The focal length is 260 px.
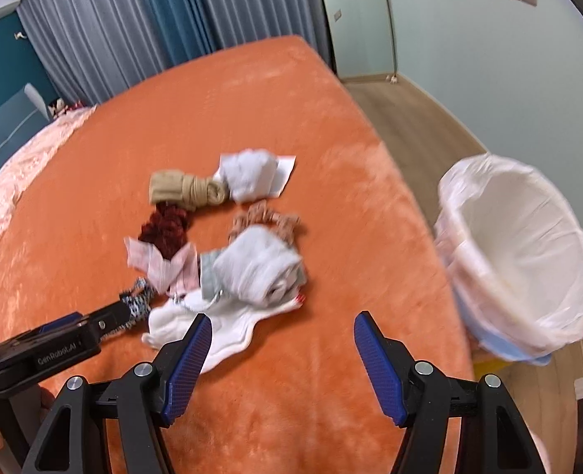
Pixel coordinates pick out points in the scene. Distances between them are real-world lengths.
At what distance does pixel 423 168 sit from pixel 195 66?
3.955ft

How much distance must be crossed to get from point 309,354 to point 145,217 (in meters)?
0.309

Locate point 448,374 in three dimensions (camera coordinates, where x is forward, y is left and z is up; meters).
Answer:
(0.161, -0.132, -0.110)

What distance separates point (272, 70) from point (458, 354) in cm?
80.7

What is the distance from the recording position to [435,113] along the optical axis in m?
1.293

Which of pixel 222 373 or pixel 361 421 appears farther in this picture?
pixel 222 373

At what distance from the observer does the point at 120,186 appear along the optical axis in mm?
429

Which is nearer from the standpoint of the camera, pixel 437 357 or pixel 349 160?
pixel 437 357

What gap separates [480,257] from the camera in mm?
174

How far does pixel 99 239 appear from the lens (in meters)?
0.341

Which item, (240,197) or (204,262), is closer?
(204,262)

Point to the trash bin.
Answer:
[517,261]

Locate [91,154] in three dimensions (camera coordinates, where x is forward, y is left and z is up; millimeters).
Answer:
(627, 654, 289)

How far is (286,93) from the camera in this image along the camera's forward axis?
20.43 inches

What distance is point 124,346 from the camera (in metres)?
0.220

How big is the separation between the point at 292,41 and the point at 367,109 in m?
0.633

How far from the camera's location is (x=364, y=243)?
0.250m

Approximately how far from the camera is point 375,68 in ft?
5.483
